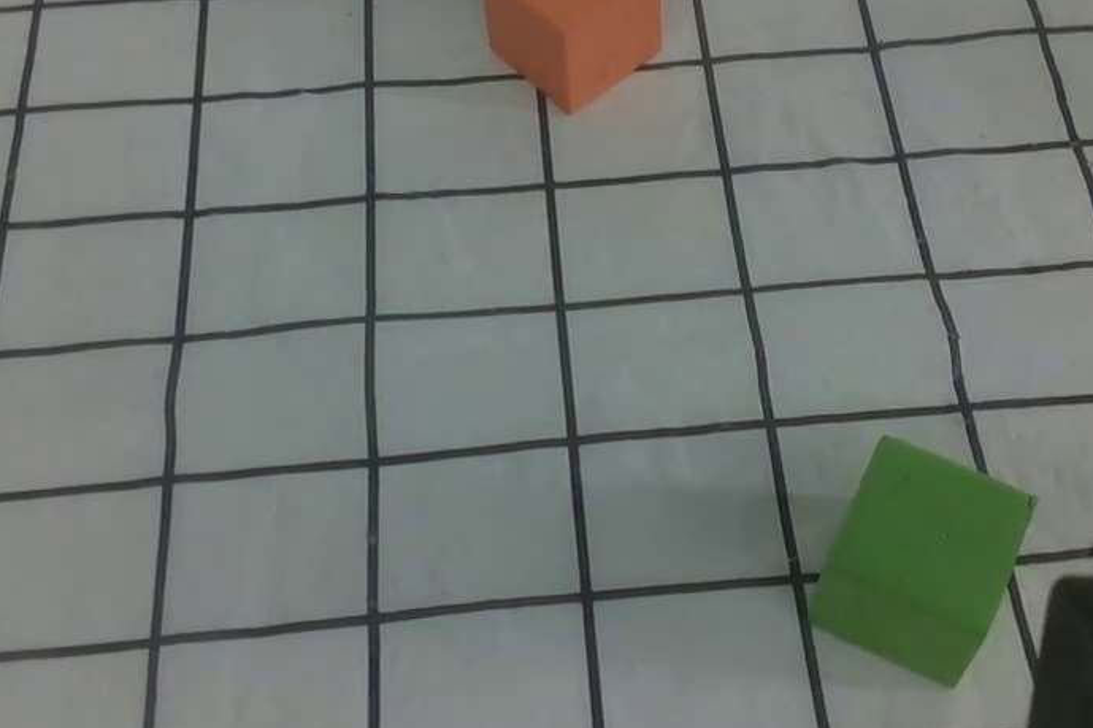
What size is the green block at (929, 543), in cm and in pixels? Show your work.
Real span ≈ 4.5 cm
Edge pixels: (881, 655), (963, 466)
Apparent span = √((963 - 881)² + (655 - 466)²) = 206 px
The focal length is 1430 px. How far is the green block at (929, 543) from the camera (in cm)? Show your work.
Depth = focal length × real span / apparent span = 1430 × 4.5 / 206 = 31.2 cm
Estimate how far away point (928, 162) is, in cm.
38.9
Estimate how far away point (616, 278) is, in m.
0.369
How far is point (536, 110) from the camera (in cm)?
40.0
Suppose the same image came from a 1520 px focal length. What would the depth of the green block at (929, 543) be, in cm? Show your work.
Depth = focal length × real span / apparent span = 1520 × 4.5 / 206 = 33.2 cm
